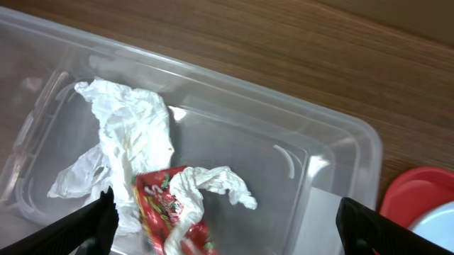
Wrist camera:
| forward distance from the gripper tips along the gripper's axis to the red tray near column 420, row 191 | 0.112 meters |
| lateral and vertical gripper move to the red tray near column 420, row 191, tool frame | Right by 0.200 meters and down by 0.090 meters |
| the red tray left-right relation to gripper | Right |
